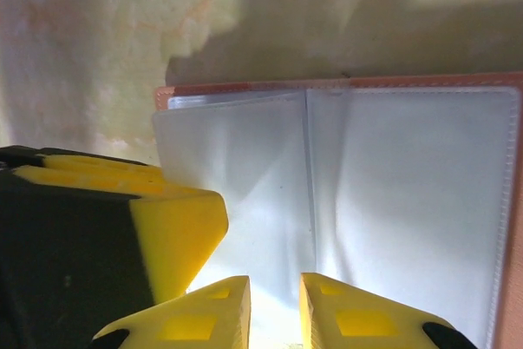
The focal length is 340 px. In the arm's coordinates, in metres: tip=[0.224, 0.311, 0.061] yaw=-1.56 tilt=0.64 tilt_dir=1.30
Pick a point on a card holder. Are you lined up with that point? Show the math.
Card holder: at (336, 84)
Going straight down, the gripper lands at: (333, 237)
Error right in the picture ≈ -0.003 m
Error up in the picture ≈ 0.053 m
Picture right, in the arm's axes = (cos(yaw), sin(yaw)) = (cos(-1.56), sin(-1.56)) = (0.011, -1.000)
Picture up, in the arm's axes = (-sin(yaw), cos(yaw)) = (1.000, 0.011)
Move = error right × picture right + error up × picture up = -0.003 × (0.011, -1.000) + 0.053 × (1.000, 0.011) = (0.053, 0.004) m
Goal = tip + move = (0.224, 0.311) + (0.053, 0.004) = (0.277, 0.315) m
Length of the move = √(0.053² + 0.004²) = 0.053 m
Lined up (within 0.02 m)? 0.053 ≥ 0.02, so no
